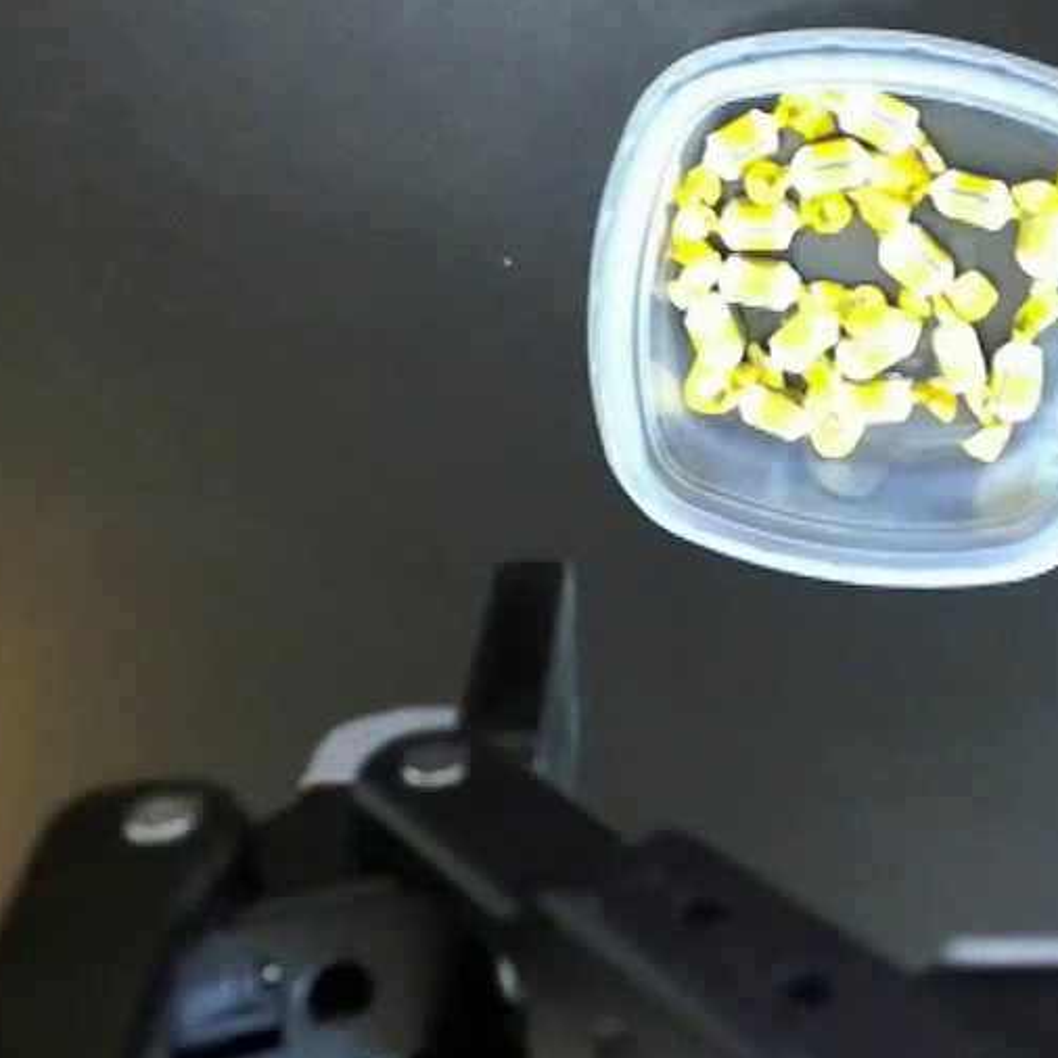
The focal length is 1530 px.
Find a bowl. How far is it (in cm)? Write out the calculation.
Position in the image: (895, 517)
Opposite edges: (847, 582), (916, 35)
Span in pixels = sqrt((916 - 847)^2 + (582 - 35)^2) = 551 px
True span: about 18.7 cm
Distance = focal length * true span / span in pixels = 1530 * 18.7 / 551 = 51.9 cm
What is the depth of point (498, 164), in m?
0.53
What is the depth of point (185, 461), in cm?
59.5
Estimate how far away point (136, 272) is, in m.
0.56
